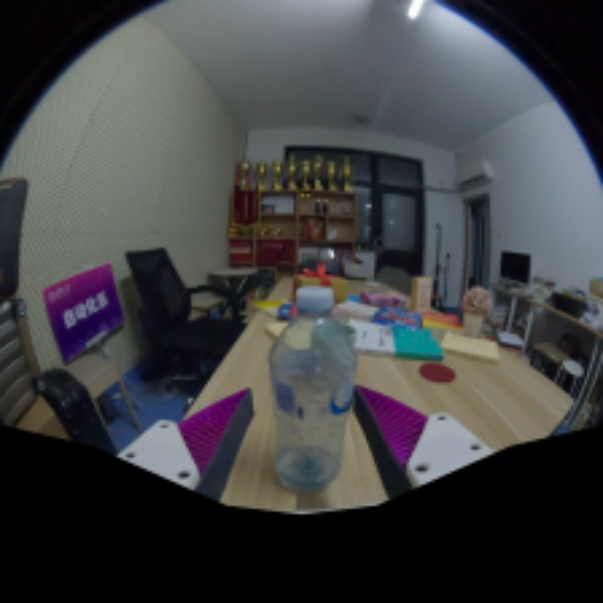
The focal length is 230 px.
**Question:** Where in the image do you see a teal book, and how far from the camera (in centimetres)?
**Answer:** x=418, y=343, 57.4 centimeters

**Question:** At which pixel can you see a dark red disc, and how far away, in centimetres?
**Answer:** x=437, y=372, 44.7 centimeters

**Question:** how far away is the point at x=308, y=294 from the point at x=394, y=249
**Answer:** 379.0 centimeters

**Question:** Depth estimate for the point at x=362, y=160, please.
**Answer:** 323.9 centimeters

